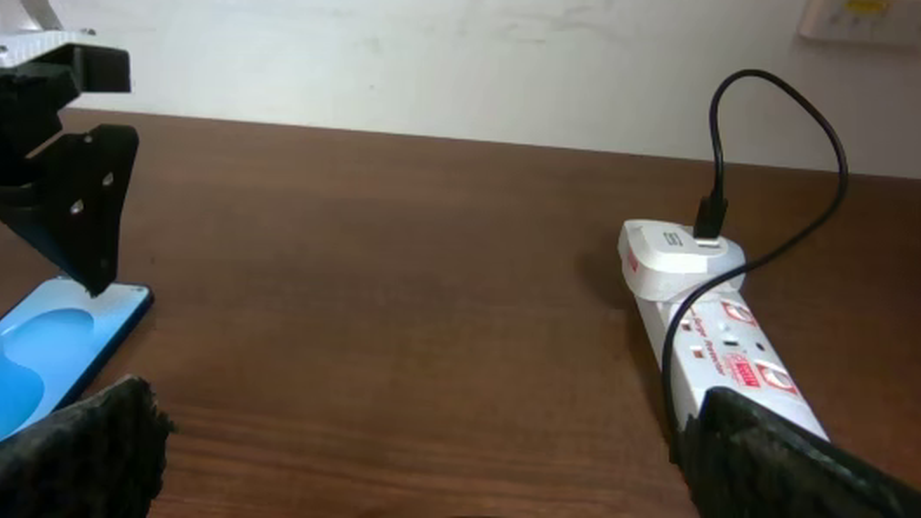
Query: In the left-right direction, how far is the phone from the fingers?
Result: left 21.6cm
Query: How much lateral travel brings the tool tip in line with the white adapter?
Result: right 16.5cm
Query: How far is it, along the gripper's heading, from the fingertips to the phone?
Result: about 16.1cm
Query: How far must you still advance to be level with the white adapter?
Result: about 18.0cm
